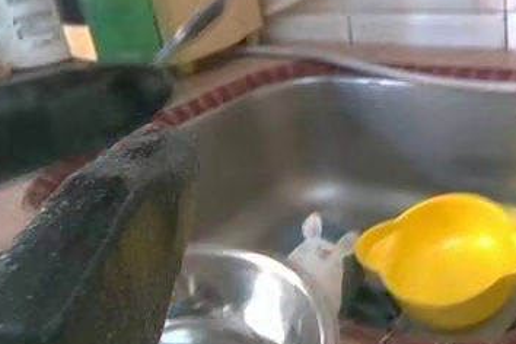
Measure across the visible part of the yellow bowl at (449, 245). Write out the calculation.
Actual size: about 10.8 cm
Endpoints: (416, 206), (500, 307)
Size in pixels = sqrt((500 - 416)^2 + (307 - 206)^2) = 131 px
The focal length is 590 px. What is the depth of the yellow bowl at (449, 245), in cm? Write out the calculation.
Depth = focal length * actual size / size in pixels = 590 * 10.8 / 131 = 48.6 cm
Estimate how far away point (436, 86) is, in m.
0.554
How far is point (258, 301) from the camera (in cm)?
24.4
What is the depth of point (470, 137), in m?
0.555
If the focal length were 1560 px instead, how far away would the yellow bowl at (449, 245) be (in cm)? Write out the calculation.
Depth = focal length * actual size / size in pixels = 1560 * 10.8 / 131 = 128.6 cm
